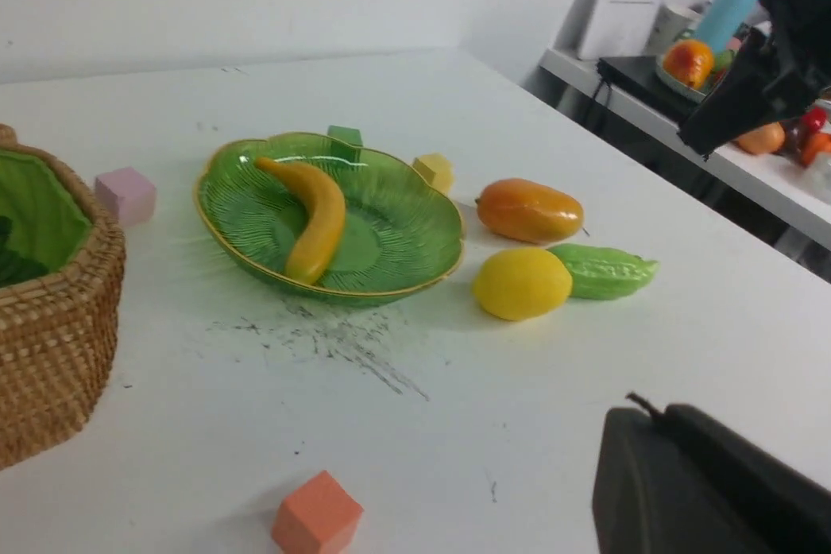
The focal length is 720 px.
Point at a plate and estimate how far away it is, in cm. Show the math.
Location: (400, 246)
Edge pixels: (197, 182), (461, 258)
Apparent size = sqrt((461 - 197)^2 + (258 - 182)^2) = 275 px
Actual size: about 24.3 cm
Distance = focal length * actual size / apparent size = 720 * 24.3 / 275 = 63.6 cm
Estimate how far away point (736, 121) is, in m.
0.415
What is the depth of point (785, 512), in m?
0.087
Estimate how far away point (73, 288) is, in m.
0.385
